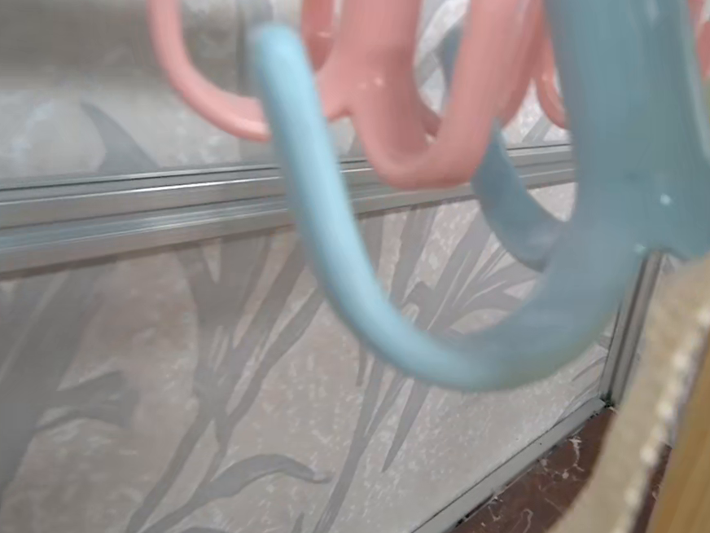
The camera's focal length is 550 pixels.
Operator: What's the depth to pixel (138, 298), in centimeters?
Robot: That's 34.6 cm.
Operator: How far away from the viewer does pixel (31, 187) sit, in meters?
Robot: Its depth is about 0.286 m.
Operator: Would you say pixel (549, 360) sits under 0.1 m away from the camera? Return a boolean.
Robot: true
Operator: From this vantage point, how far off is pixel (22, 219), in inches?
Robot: Its depth is about 10.7 in.
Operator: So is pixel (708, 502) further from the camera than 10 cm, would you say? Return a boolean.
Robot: true
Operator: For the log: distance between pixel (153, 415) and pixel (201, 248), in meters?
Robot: Approximately 0.105 m.
